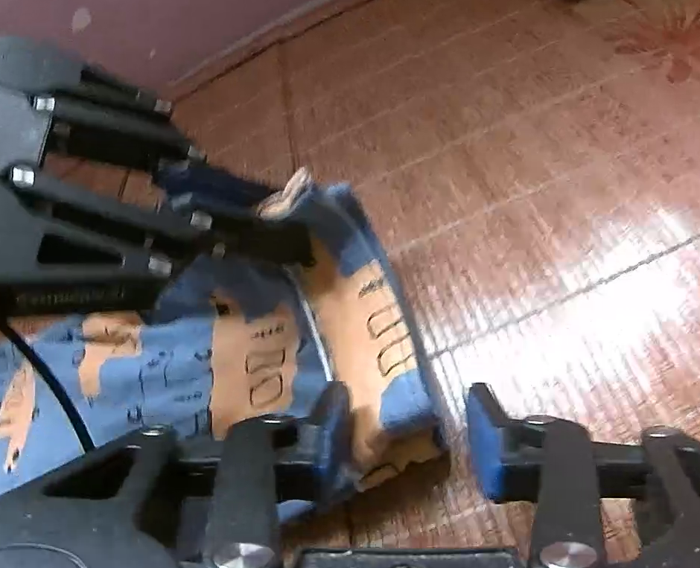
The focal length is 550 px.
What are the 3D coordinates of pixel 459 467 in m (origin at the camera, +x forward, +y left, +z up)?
(0.156, -0.031, -0.055)

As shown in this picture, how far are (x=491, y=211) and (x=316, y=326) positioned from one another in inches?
3.40

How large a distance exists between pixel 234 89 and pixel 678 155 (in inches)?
14.49

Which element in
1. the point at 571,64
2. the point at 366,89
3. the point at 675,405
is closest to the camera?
the point at 675,405

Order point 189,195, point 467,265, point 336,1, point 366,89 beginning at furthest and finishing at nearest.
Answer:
1. point 336,1
2. point 366,89
3. point 467,265
4. point 189,195

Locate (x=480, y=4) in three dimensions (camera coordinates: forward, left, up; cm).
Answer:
(36.4, -9.3, 20.6)

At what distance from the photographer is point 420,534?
14.8 centimetres

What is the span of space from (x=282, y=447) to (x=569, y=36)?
0.965ft

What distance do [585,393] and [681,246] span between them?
0.216ft

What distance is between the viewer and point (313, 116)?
35.0 cm

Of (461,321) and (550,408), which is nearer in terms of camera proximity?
(550,408)

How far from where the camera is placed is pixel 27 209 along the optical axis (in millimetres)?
131

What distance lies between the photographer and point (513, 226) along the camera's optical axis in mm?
209

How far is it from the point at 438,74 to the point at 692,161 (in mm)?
174

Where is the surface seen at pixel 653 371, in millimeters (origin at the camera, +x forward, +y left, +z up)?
(145, -89, -27)

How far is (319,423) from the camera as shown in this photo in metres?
0.104

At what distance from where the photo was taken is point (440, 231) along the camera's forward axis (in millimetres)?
226

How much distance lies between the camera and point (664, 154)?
0.644ft

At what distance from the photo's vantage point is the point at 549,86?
0.260 m

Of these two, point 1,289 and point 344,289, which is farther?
point 344,289

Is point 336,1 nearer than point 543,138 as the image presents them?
No

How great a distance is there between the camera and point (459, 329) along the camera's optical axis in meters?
0.189

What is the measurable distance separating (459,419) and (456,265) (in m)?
0.066
